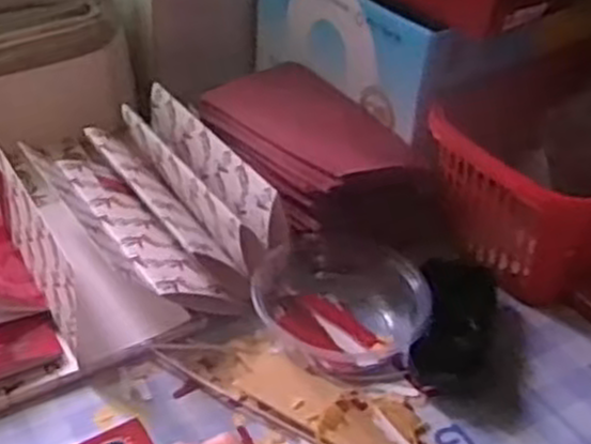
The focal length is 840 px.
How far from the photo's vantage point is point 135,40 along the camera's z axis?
0.798 metres

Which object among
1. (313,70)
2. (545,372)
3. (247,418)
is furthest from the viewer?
(313,70)

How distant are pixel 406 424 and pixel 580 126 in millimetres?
254

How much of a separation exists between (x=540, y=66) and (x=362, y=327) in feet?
0.853

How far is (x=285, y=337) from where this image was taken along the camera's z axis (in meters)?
0.579

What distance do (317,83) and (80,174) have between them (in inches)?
8.60

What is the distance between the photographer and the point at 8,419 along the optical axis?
52.5cm

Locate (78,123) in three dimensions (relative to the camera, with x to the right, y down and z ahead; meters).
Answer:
(-0.192, -0.087, 0.727)

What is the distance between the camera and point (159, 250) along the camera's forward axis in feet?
1.938

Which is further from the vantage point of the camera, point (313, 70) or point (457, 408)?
point (313, 70)

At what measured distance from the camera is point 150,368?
0.562 m

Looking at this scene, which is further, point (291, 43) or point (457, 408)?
point (291, 43)

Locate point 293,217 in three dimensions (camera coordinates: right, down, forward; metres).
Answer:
(-0.003, -0.003, 0.616)

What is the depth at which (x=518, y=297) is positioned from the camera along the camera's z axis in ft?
2.085

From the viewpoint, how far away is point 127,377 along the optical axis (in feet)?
1.826

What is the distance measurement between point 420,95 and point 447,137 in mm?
44

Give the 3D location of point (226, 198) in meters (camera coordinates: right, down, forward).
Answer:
(-0.054, -0.018, 0.643)

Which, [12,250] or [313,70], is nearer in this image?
[12,250]

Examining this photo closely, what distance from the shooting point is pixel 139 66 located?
2.598ft

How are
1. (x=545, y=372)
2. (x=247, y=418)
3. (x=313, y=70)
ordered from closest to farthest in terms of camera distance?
(x=247, y=418)
(x=545, y=372)
(x=313, y=70)

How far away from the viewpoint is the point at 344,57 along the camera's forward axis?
703 millimetres

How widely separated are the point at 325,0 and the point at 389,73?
86 millimetres

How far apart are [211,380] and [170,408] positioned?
0.033m
